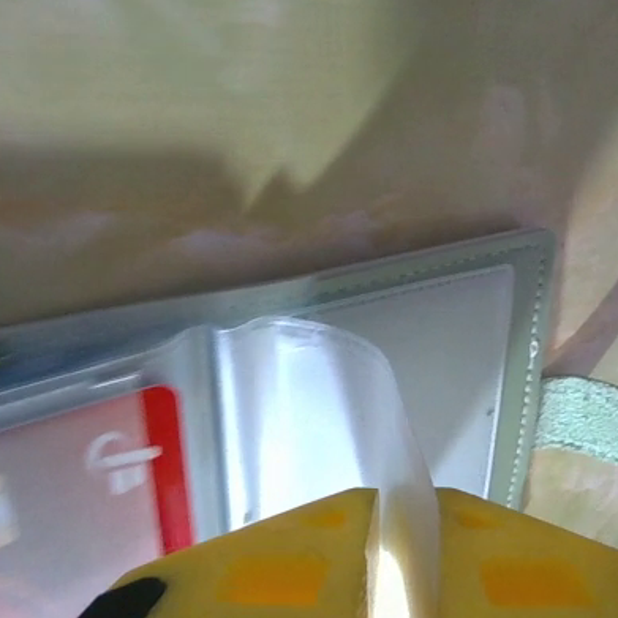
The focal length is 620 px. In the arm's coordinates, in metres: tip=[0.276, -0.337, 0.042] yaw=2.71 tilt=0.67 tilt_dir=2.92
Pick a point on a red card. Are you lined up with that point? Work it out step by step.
Red card: pixel (46, 484)
Where the gripper would land if lowered straight down: (348, 433)
Offset right in the picture ≈ -0.045 m
Offset up in the picture ≈ 0.010 m (measured in the arm's xy plane; from this camera angle, the point appears below the landing spot)
Picture right, in the arm's axes = (cos(yaw), sin(yaw)) = (cos(2.71), sin(2.71)) = (-0.908, 0.418)
Picture up, in the arm's axes = (-sin(yaw), cos(yaw)) = (-0.418, -0.908)
Move = offset right × picture right + offset up × picture up = -0.045 × (-0.908, 0.418) + 0.010 × (-0.418, -0.908) = (0.037, -0.028) m
Goal = tip + move = (0.276, -0.337) + (0.037, -0.028) = (0.313, -0.365) m
Distance to move = √(0.037² + (-0.028)²) = 0.046 m
Lined up (within 0.02 m)? 0.046 ≥ 0.02, so no
